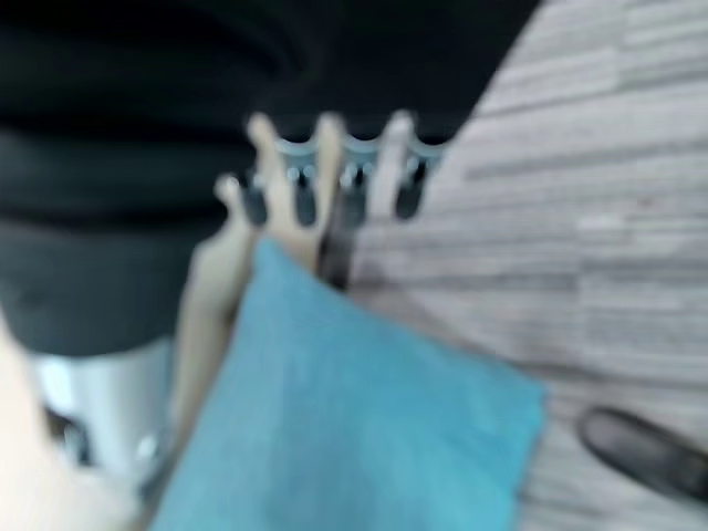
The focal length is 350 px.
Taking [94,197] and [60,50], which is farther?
[94,197]

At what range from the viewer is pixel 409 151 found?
0.373 feet

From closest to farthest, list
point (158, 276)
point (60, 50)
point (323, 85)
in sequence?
1. point (60, 50)
2. point (323, 85)
3. point (158, 276)

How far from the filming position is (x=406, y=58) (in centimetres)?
6.9

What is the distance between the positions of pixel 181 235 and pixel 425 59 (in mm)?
91

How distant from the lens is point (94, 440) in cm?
21.0

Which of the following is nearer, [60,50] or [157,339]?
[60,50]

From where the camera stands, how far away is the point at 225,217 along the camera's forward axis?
5.02 inches

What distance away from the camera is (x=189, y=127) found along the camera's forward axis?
0.09 meters

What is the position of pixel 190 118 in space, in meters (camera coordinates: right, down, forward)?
(-0.037, -0.041, 0.088)

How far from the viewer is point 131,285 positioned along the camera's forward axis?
0.14 meters

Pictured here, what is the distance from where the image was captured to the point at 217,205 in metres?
0.12

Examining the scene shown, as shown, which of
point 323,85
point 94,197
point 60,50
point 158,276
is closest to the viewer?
point 60,50

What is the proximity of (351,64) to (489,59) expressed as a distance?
0.096ft

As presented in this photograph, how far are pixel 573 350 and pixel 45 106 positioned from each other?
63.8 cm

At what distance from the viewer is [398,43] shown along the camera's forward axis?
66 mm

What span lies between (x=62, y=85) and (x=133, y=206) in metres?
0.05

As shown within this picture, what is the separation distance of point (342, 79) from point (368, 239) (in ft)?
2.27

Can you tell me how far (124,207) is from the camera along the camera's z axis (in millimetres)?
104

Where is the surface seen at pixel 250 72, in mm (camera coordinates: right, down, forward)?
(-17, -42, 70)

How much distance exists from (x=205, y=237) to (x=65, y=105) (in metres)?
0.06

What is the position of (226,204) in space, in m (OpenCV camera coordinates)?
(-0.041, -0.029, 0.128)

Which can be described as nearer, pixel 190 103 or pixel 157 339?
pixel 190 103
